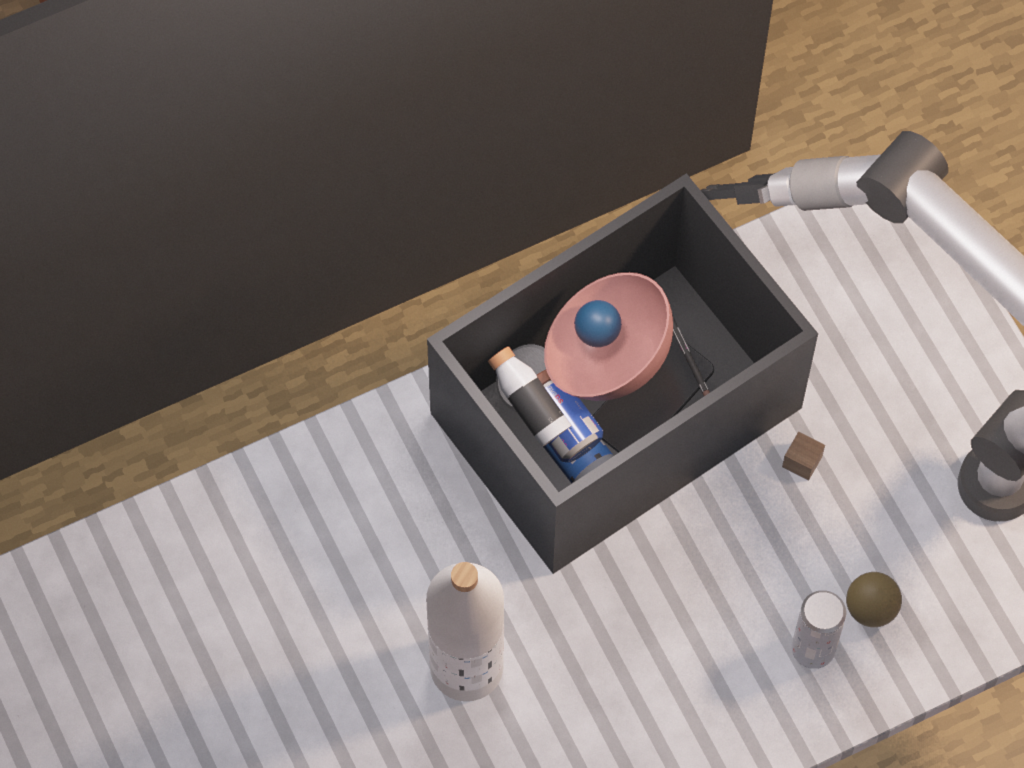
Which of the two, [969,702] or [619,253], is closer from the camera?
[619,253]

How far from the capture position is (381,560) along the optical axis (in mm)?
3877

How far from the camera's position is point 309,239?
14.350ft

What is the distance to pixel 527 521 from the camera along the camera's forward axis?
383.2cm

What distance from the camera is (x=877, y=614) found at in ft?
12.451

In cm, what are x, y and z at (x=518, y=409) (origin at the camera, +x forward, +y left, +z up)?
(375.3, -0.8, -3.0)

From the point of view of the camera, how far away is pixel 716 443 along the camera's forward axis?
3.858m

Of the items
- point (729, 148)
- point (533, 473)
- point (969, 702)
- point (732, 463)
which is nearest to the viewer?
point (533, 473)

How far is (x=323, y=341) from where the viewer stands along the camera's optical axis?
466.8cm

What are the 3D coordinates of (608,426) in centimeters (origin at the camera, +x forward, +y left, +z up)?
(388.1, -11.7, -5.2)

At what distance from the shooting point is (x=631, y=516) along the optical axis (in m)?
3.881

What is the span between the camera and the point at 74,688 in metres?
3.809

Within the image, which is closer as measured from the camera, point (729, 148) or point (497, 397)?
point (497, 397)

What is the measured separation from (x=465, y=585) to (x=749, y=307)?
1.901ft

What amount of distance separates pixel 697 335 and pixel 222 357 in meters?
0.861

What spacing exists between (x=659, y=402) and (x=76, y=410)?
99.9cm

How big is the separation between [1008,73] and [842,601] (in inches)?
55.04

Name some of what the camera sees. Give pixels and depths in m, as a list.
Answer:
- cube (803, 456): 3.895 m
